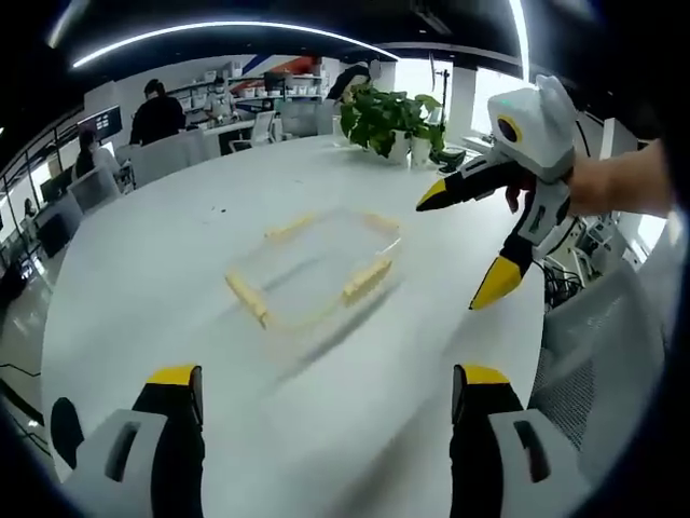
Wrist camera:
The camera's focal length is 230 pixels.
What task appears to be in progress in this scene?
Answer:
A hand-held gripper appears to be approaching a clear object with pale yellow edge pieces in order to handle it.
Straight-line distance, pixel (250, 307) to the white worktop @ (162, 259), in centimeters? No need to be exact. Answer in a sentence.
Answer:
The direct distance between pixel (250, 307) and the white worktop @ (162, 259) works out to 28 centimetres.
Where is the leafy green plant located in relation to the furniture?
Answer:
The leafy green plant is on the far side of the white table.
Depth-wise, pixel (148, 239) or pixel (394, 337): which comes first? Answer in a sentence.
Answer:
Measured from the camera, the closer of pixel (148, 239) and pixel (394, 337) is pixel (394, 337).
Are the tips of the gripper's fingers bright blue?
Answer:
No, they are yellow.
